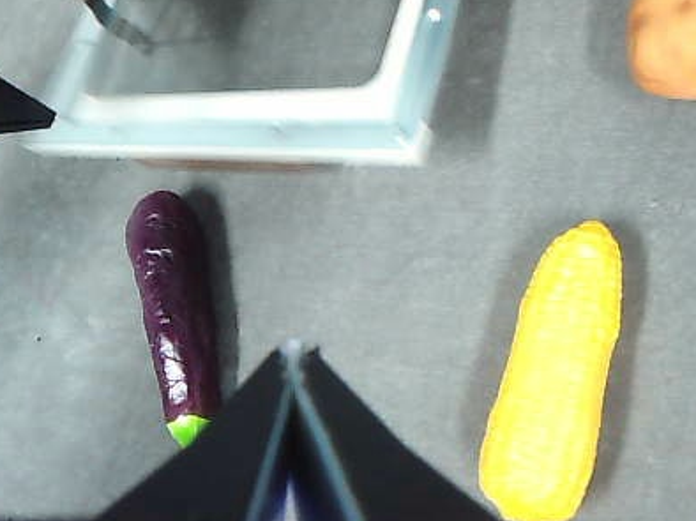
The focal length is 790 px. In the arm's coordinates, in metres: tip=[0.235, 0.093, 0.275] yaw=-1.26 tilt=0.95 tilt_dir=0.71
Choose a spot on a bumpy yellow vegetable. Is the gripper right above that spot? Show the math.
Bumpy yellow vegetable: pixel (543, 431)
Going straight down, the gripper lands at: (571, 517)
Offset right in the image: about -0.004 m
Offset up in the image: about 0.032 m
Image right, in the arm's axes = (cos(yaw), sin(yaw)) = (cos(-1.26), sin(-1.26)) = (0.306, -0.952)
Image up, in the arm's axes = (-sin(yaw), cos(yaw)) = (0.952, 0.306)
Move = offset right * image right + offset up * image up = -0.004 * (0.306, -0.952) + 0.032 * (0.952, 0.306) = (0.029, 0.014) m
New position = tip + move = (0.235, 0.093) + (0.029, 0.014) = (0.264, 0.107) m
Distance to move = sqrt(0.029^2 + 0.014^2) = 0.032 m
Lined up (within 0.02 m)? 0.032 >= 0.02, so no
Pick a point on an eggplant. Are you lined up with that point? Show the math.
Eggplant: pixel (166, 246)
Going straight down, the gripper lands at: (571, 517)
Offset right in the image: about -0.205 m
Offset up in the image: about 0.157 m
Image right, in the arm's axes = (cos(yaw), sin(yaw)) = (cos(-1.26), sin(-1.26)) = (0.306, -0.952)
Image up, in the arm's axes = (-sin(yaw), cos(yaw)) = (0.952, 0.306)
Move = offset right * image right + offset up * image up = -0.205 * (0.306, -0.952) + 0.157 * (0.952, 0.306) = (0.087, 0.243) m
New position = tip + move = (0.235, 0.093) + (0.087, 0.243) = (0.322, 0.336) m
Distance to move = sqrt(0.087^2 + 0.243^2) = 0.258 m
Lined up (within 0.02 m)? 0.258 >= 0.02, so no
